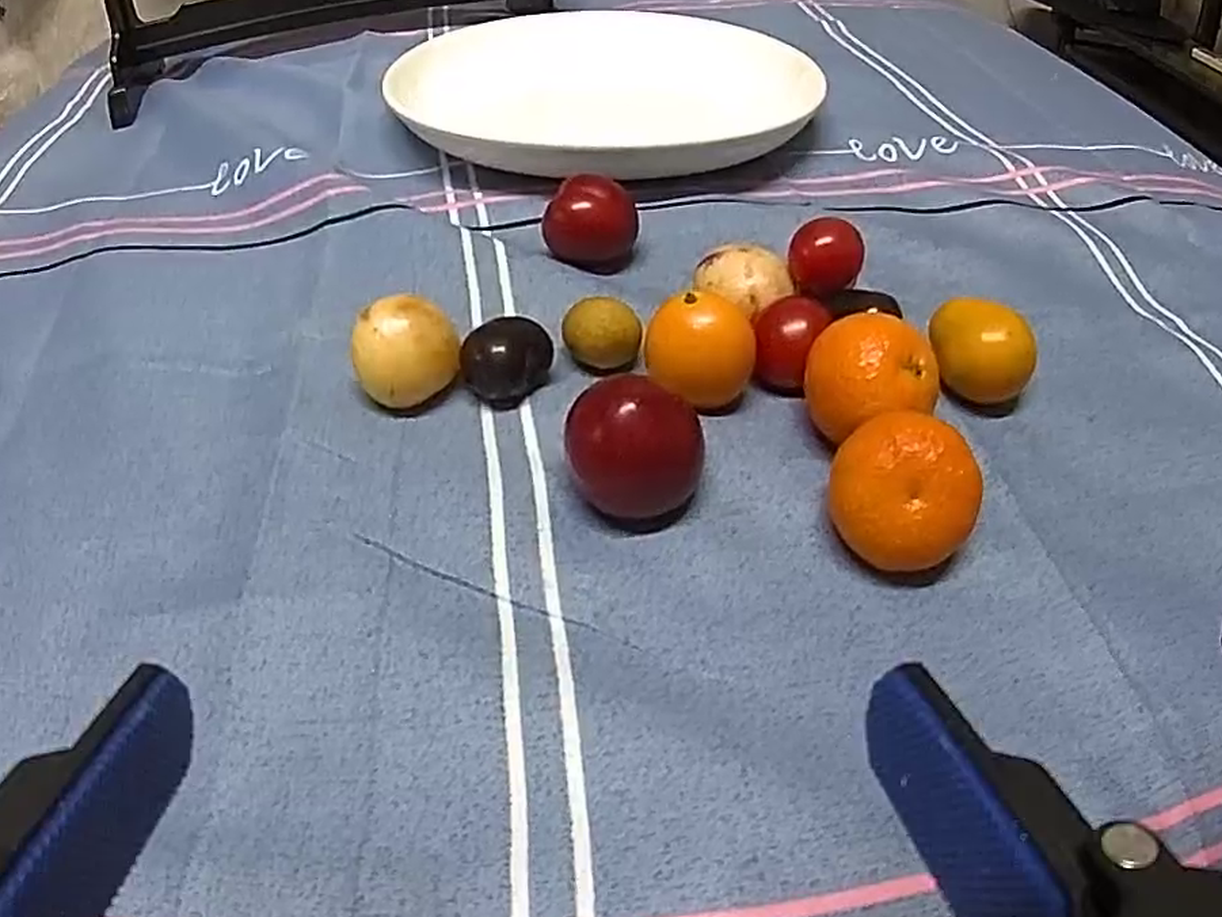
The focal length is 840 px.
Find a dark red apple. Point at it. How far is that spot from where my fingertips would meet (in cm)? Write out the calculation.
Where the fingertips would meet: pixel (524, 648), depth ~ 13.1 cm
Dark red apple: pixel (635, 448), depth ~ 22.3 cm
Ahead = object depth - fingertip depth = 22.3 - 13.1 = 9.2 cm
Right of the fingertips ~ 3.0 cm
Down from the fingertips ~ -3.0 cm
Total distance = sqrt(ahead**2 + right**2 + down**2) = sqrt(9.2**2 + 3.0**2 + (-3.0)**2) = 10.1 cm
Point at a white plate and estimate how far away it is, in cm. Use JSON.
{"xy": [552, 92], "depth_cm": 48.3}
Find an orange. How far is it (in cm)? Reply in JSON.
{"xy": [906, 484], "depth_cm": 20.4}
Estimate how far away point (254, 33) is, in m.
0.593
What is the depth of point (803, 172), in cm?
40.4
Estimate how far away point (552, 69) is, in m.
0.507
